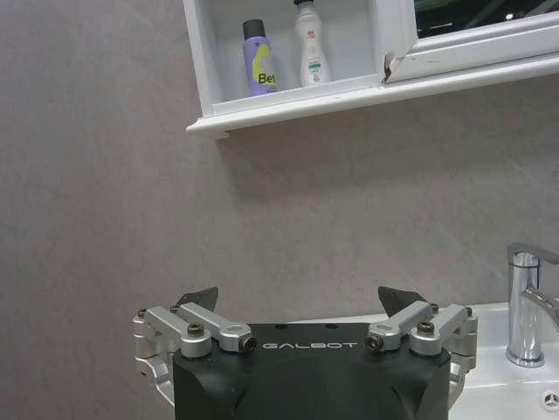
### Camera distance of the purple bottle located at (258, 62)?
532 mm or so.

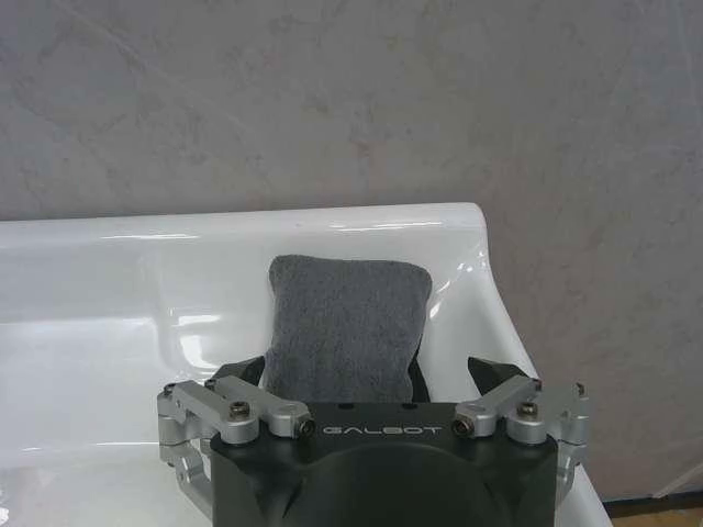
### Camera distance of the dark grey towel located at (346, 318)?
234 mm or so.

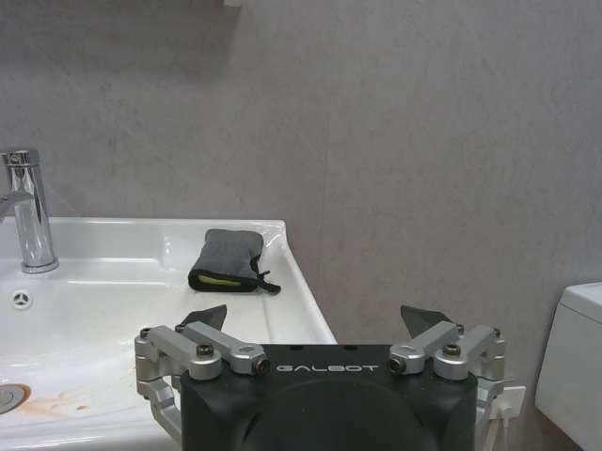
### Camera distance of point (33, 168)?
529 mm or so.

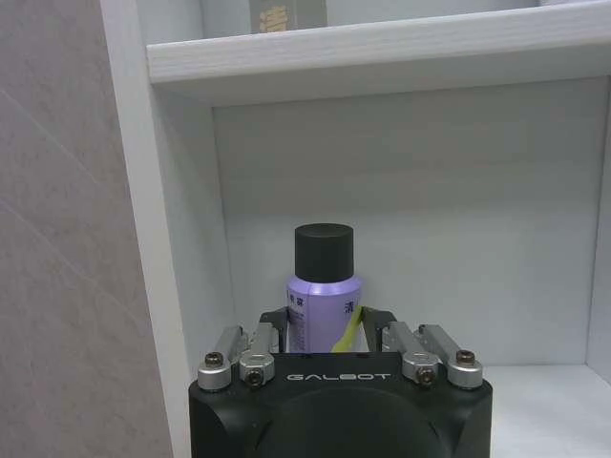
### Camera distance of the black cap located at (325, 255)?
210 mm or so.

